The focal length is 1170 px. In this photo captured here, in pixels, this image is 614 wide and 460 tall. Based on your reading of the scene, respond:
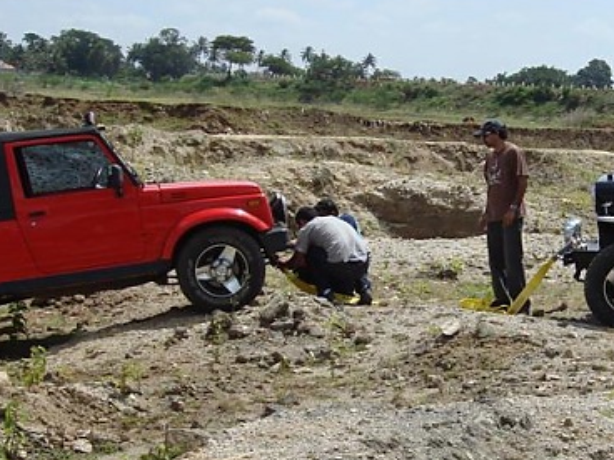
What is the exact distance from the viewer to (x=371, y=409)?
24.9 ft

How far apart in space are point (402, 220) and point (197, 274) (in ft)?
37.6

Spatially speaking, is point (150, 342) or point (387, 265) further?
point (387, 265)

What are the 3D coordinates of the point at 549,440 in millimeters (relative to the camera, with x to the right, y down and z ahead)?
(1424, 1243, 6746)

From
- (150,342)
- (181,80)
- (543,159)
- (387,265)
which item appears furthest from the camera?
(181,80)

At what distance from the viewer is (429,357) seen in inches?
351

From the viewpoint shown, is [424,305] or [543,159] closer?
[424,305]

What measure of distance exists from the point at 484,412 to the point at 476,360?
1623mm

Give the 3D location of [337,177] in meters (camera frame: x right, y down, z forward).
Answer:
(0.59, -0.99, 22.12)

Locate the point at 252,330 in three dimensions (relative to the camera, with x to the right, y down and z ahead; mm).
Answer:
(-444, 840, 9823)

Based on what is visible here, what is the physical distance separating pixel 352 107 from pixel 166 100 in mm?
11342

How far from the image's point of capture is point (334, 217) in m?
11.7

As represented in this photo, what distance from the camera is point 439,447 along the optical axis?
6564mm

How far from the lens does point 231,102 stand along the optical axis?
35985mm

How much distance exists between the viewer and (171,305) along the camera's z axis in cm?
1220

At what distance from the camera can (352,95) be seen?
48846 mm

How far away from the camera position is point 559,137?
34431 mm

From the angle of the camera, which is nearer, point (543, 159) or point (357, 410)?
point (357, 410)

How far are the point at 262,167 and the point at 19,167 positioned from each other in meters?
11.5

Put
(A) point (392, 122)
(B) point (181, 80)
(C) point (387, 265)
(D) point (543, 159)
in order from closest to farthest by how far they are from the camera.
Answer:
(C) point (387, 265), (D) point (543, 159), (A) point (392, 122), (B) point (181, 80)

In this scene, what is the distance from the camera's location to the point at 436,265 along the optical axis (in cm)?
1538

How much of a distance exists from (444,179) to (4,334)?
1377cm

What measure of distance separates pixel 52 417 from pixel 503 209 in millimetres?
4781
